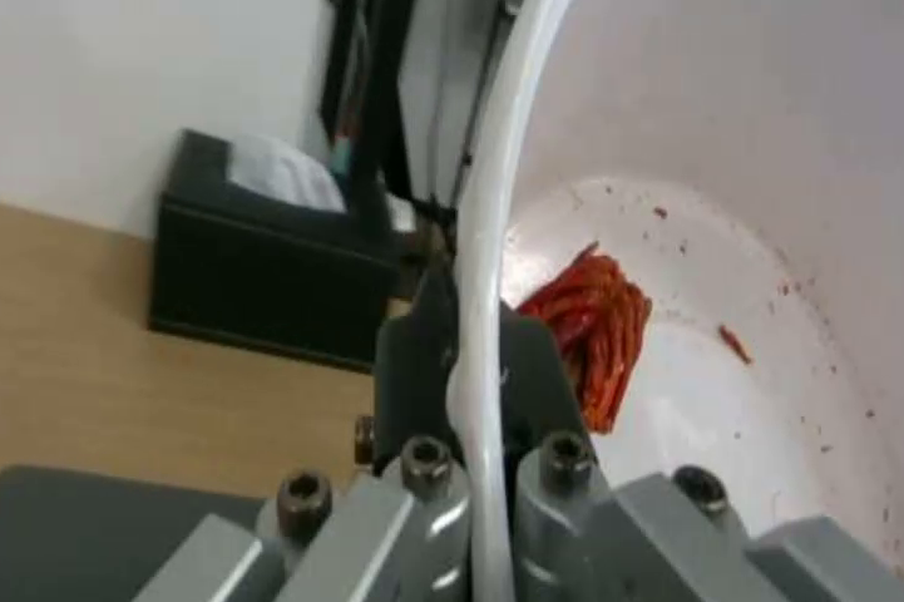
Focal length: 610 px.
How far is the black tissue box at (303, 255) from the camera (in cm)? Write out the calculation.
Physical span ≈ 19.7 cm
Edge pixels: (157, 227), (396, 274)
Span in pixels = √((396 − 157)² + (274 − 227)²) = 244 px
Distance from the camera = focal length × physical span / span in pixels = 610 × 19.7 / 244 = 49.2 cm
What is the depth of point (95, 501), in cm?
39.2
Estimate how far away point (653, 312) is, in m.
0.223
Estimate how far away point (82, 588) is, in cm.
34.8
